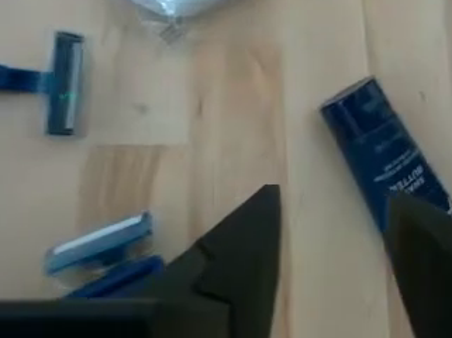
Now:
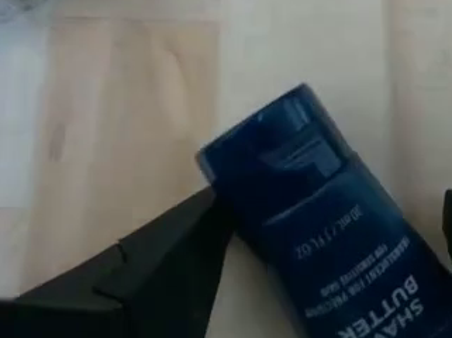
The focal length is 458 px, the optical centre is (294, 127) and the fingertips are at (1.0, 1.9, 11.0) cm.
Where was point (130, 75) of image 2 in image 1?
[236, 72]
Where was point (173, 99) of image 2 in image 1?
[260, 86]
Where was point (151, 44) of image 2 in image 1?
[245, 56]
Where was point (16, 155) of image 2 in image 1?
[178, 117]
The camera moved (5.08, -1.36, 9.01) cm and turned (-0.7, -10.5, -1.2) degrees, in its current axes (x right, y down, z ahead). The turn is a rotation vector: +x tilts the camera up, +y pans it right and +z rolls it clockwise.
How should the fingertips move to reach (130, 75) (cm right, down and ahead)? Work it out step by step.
Same point in image 1: (236, 72)
Lens distortion: small
Corrected for the turn = (236, 72) rotated by (0.7, 10.5, 1.2) degrees = (321, 66)
Parallax in x = 321 − 130 = 191 px
Pixels from centre = 321 − 294 = 27 px
Depth = (focal length × move right − pixels from centre × move ahead) / parallax = (458 × 5.08 − 27 × 9.01) / 191 = (2326.64 − 243.27) / 191 = 2083.37 / 191 = 10.9 cm
Right of the camera = (x − centre x) × depth / focal length = (130 − 294) × 10.9 / 458 = -3.9 cm
Down from the camera = (y − centre y) × depth / focal length = (75 − 127) × 10.9 / 458 = -1.2 cm
From the fingertips = (right, down, depth) − fingertips = (-3.9, -1.2, 10.9) − (1.0, 1.9, 11.0) = (-4.9, -3.1, -0.1) cm
If I closed now, would that point be between the fingertips? no
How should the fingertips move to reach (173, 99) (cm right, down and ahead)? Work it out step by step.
Same point in image 1: (260, 86)
Lens distortion: small
Corrected for the turn = (260, 86) rotated by (0.7, 10.5, 1.2) degrees = (345, 80)
Parallax in x = 345 − 173 = 172 px
Pixels from centre = 345 − 294 = 51 px
Depth = (focal length × move right − pixels from centre × move ahead) / parallax = (458 × 5.08 − 51 × 9.01) / 172 = (2326.64 − 459.51) / 172 = 1867.13 / 172 = 10.9 cm
Right of the camera = (x − centre x) × depth / focal length = (173 − 294) × 10.9 / 458 = -2.9 cm
Down from the camera = (y − centre y) × depth / focal length = (99 − 127) × 10.9 / 458 = -0.7 cm
From the fingertips = (right, down, depth) − fingertips = (-2.9, -0.7, 10.9) − (1.0, 1.9, 11.0) = (-3.9, -2.6, -0.1) cm
If I closed now, would that point be between the fingertips? no
